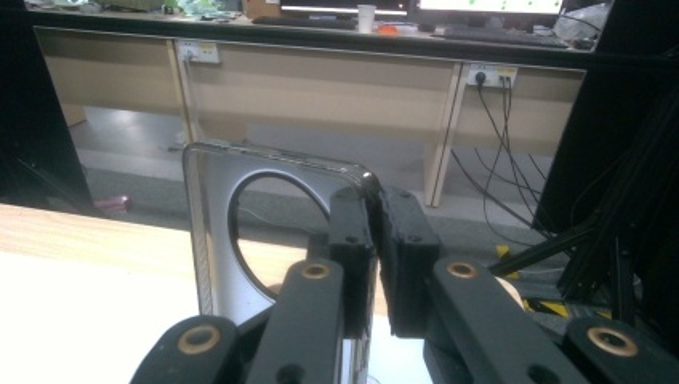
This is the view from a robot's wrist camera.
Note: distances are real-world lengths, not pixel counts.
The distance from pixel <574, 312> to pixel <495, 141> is 70.0 centimetres.
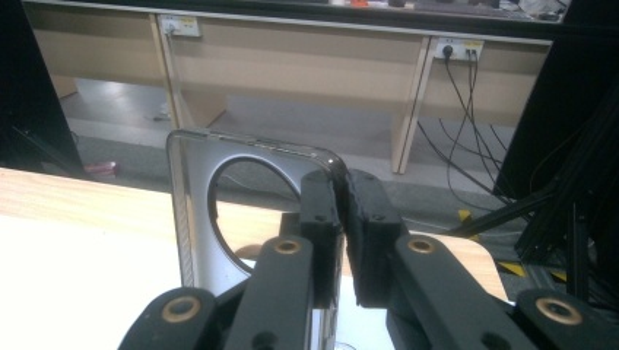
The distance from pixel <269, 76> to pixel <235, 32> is 23.9 centimetres.
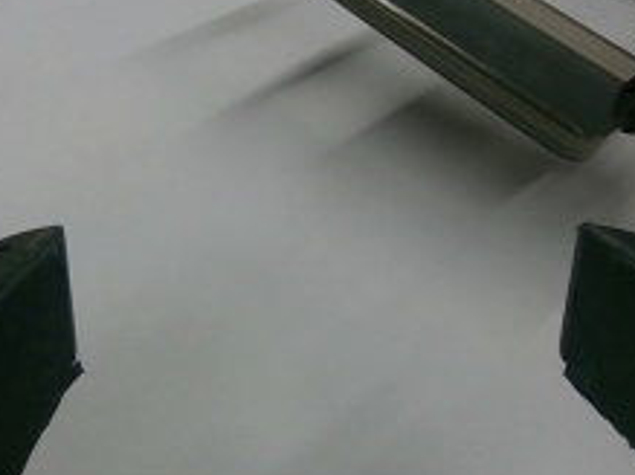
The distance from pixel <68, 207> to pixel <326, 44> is 15.9 centimetres.
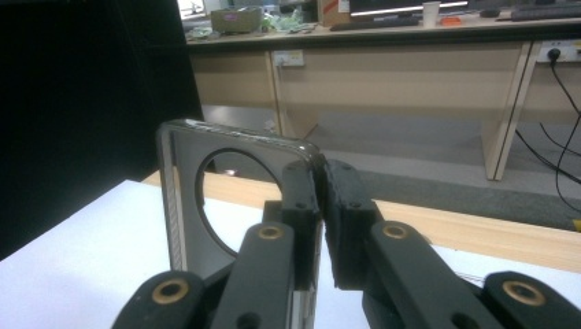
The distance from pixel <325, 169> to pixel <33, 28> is 130.0 centimetres.
